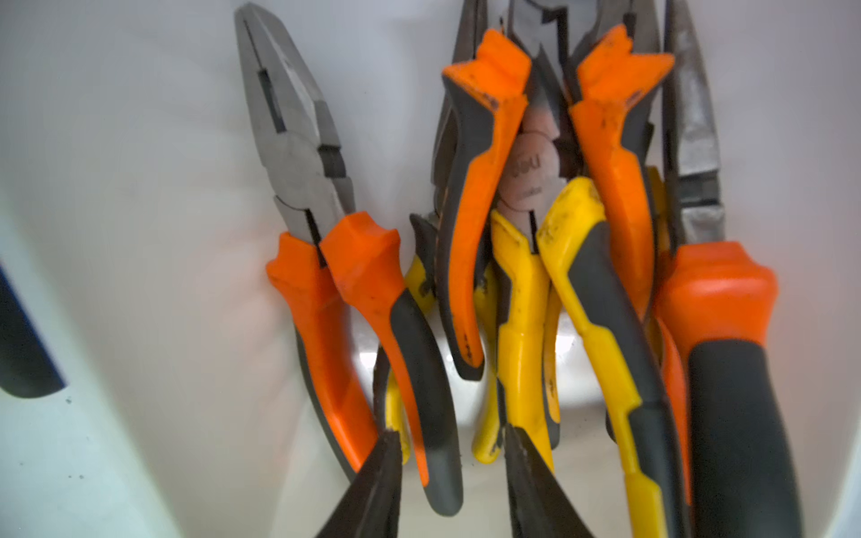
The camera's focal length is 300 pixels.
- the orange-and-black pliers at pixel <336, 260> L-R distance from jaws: 3.2 cm left
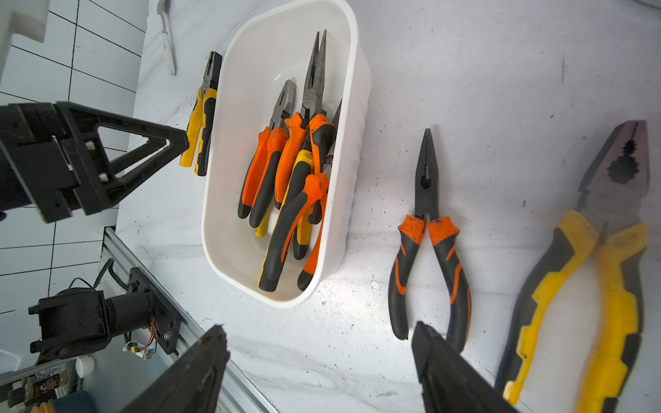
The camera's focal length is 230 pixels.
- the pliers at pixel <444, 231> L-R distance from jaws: 9.1 cm right
